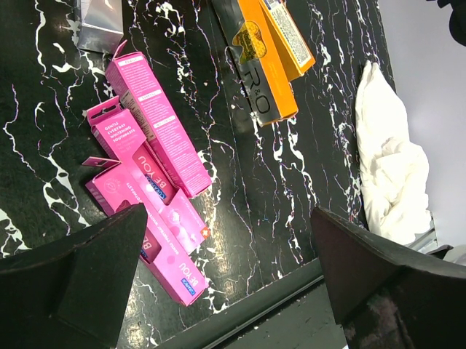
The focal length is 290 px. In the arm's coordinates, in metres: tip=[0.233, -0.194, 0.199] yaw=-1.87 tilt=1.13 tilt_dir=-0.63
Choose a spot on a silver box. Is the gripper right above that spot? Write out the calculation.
Silver box: pixel (99, 16)
Where the gripper would land: (130, 217)
Error right in the image: about -0.056 m
Error up in the image: about 0.183 m
Image right, in the arm's axes = (cos(yaw), sin(yaw)) = (cos(-1.87), sin(-1.87)) = (-0.295, -0.956)
Image up, in the arm's axes = (-sin(yaw), cos(yaw)) = (0.956, -0.295)
Move = error right * image right + error up * image up = -0.056 * (-0.295, -0.956) + 0.183 * (0.956, -0.295) = (0.191, 0.000) m
New position = tip + move = (0.233, -0.194) + (0.191, 0.000) = (0.424, -0.194) m
Length of the move = sqrt(0.191^2 + 0.000^2) = 0.191 m
Lined up (within 0.02 m)? 0.191 >= 0.02, so no
